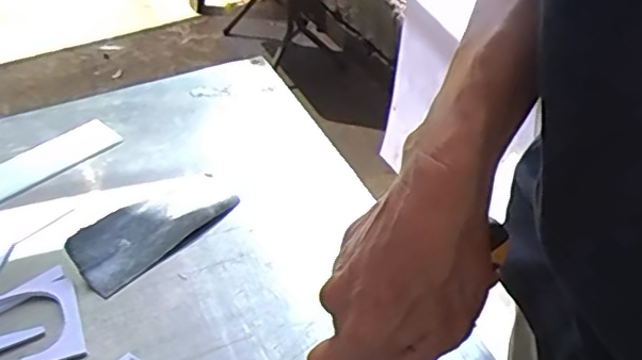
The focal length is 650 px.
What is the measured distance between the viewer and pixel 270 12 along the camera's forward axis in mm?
2494

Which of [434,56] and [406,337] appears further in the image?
[434,56]

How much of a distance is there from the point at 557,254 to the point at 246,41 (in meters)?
2.24

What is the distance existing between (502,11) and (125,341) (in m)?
0.32

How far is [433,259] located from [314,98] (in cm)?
177.8

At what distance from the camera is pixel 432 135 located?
31.3cm

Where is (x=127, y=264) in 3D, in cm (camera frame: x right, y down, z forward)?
(-14.6, 6.4, 48.9)

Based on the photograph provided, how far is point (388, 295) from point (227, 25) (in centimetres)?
230.3

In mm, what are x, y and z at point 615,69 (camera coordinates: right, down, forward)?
(112, -42, 246)

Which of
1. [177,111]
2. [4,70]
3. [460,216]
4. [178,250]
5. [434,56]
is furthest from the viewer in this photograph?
[4,70]

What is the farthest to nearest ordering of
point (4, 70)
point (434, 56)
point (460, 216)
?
point (4, 70)
point (434, 56)
point (460, 216)

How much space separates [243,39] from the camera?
7.979ft

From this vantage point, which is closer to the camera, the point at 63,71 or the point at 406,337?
the point at 406,337

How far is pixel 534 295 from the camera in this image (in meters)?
0.39

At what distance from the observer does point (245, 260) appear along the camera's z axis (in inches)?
19.15

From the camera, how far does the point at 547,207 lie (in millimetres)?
293

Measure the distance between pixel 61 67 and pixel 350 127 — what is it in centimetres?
109.8

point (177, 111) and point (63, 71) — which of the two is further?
point (63, 71)

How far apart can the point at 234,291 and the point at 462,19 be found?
3.618 ft

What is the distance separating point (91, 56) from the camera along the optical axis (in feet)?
7.62

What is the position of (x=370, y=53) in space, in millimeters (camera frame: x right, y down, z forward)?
(158, -402, 2063)

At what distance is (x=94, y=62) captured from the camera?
228.8 cm

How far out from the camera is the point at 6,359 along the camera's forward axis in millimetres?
432
